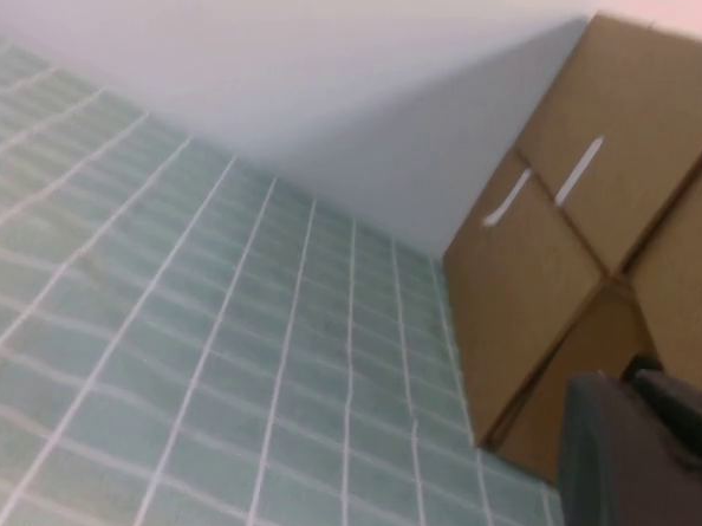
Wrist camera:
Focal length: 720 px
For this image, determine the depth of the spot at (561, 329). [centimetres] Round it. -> About 46 centimeters.
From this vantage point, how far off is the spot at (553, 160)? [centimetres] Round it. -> Roughly 63 centimeters from the viewpoint.
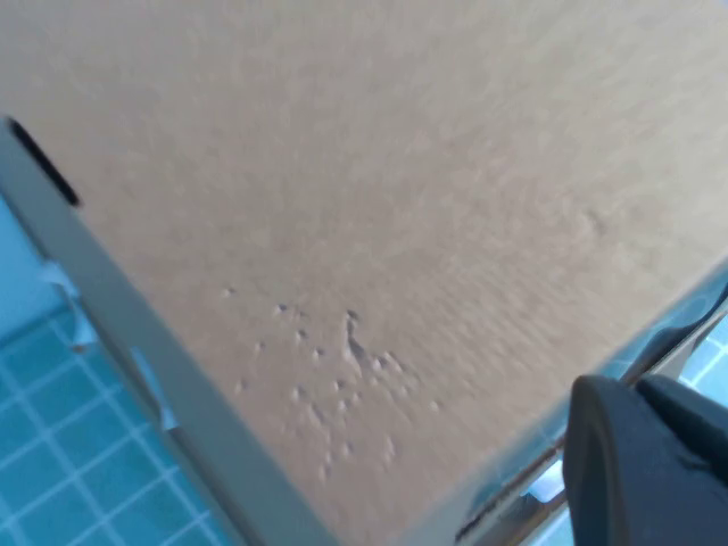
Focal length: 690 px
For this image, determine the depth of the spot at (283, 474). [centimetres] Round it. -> About 18 centimeters.
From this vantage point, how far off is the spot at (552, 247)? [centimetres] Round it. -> Roughly 23 centimeters from the viewpoint.
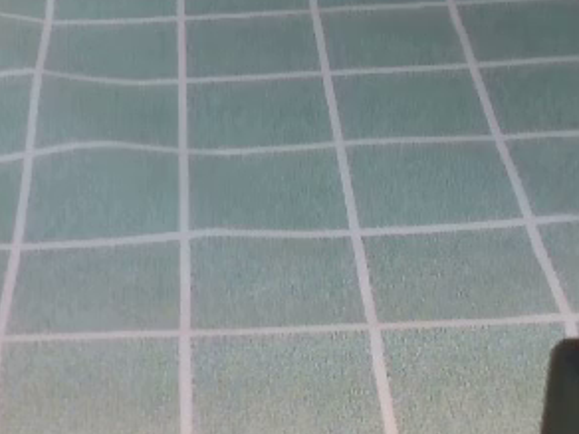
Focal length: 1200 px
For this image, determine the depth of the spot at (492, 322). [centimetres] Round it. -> About 32 centimeters.
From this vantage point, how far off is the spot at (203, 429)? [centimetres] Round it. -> Roughly 29 centimeters from the viewpoint.
